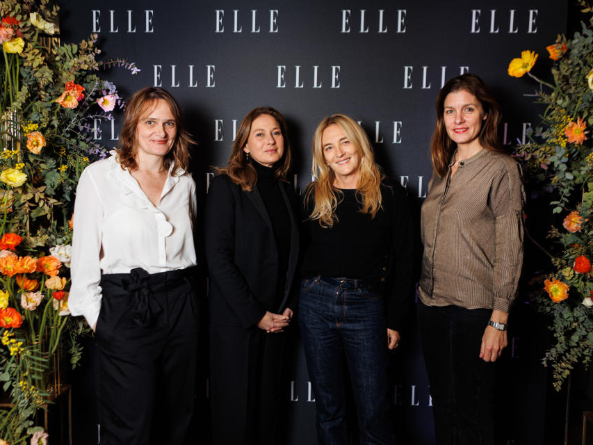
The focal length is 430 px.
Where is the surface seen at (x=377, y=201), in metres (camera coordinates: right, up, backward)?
(0.34, 0.09, -1.77)

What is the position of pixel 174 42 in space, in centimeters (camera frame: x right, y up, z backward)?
(-63, 93, -221)

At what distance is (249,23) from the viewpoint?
86.5 inches

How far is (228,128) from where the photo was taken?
225 cm

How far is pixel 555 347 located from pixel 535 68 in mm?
1378

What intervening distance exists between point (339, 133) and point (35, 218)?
1.45 metres

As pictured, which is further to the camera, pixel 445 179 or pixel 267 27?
pixel 267 27

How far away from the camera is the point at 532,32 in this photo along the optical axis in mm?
2163

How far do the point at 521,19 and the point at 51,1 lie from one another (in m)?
2.39

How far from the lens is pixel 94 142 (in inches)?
87.6

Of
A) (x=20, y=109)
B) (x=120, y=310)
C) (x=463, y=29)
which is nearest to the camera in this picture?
(x=120, y=310)

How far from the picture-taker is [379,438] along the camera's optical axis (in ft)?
5.84

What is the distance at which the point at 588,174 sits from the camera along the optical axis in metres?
1.82

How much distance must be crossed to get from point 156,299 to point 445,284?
112 centimetres

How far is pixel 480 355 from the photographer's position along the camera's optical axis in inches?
63.5

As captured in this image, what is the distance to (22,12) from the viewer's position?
1.98 metres

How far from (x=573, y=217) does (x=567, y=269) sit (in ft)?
0.75

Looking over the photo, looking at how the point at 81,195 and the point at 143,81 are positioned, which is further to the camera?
the point at 143,81

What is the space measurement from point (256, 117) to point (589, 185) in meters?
1.46

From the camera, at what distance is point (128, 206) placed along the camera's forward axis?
159 centimetres

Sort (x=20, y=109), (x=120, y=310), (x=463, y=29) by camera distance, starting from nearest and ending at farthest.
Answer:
(x=120, y=310) → (x=20, y=109) → (x=463, y=29)

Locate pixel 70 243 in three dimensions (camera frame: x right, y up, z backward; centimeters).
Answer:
(-104, -9, -195)
